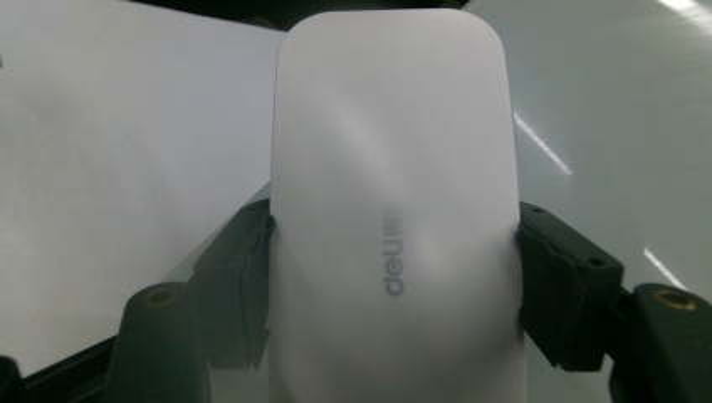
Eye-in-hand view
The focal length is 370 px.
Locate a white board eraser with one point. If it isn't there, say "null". x=390, y=227
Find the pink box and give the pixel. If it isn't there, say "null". null
